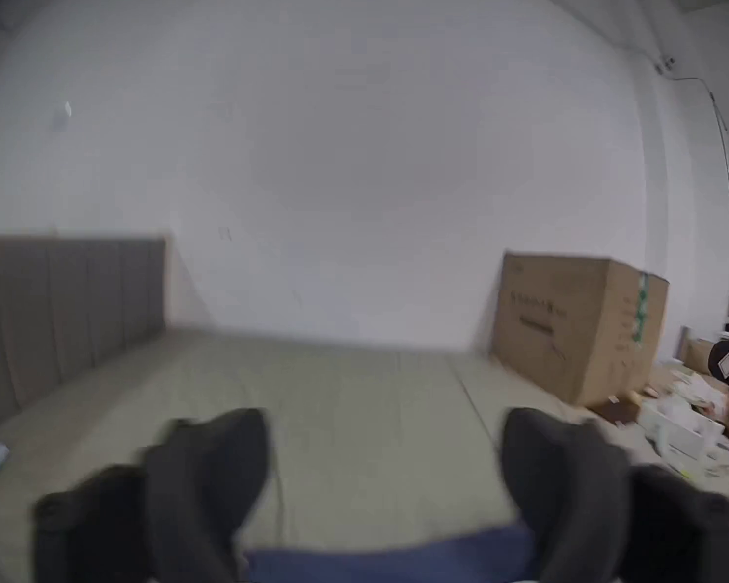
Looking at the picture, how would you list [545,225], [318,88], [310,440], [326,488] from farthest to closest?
[545,225], [318,88], [310,440], [326,488]

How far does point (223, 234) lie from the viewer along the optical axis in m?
1.054

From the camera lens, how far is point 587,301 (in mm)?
702

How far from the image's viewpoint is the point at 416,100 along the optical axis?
1.085m

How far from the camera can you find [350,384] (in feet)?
2.869

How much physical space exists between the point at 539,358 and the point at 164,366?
1.316 m

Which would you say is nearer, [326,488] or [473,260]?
[326,488]

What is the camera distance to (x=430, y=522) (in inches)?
13.06

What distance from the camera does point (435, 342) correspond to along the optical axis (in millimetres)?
1221

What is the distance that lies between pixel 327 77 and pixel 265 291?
0.998 m

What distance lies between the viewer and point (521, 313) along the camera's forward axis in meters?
1.052

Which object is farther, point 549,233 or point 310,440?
point 549,233

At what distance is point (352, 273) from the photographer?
3.750 feet

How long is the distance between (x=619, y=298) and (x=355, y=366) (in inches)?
38.87

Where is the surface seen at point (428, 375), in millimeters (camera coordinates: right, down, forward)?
(250, 330, 1046)

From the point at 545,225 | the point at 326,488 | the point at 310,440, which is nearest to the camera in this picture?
the point at 326,488

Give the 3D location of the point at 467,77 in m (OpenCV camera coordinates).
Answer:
(0.507, -1.104, 1.094)

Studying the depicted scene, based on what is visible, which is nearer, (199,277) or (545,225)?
(199,277)

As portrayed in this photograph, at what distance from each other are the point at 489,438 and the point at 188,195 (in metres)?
1.389

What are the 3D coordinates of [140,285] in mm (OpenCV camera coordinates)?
(-815, -20, 807)

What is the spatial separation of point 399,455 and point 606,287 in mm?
769

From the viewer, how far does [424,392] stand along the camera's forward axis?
0.866 m

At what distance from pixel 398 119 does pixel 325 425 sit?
3.963 feet
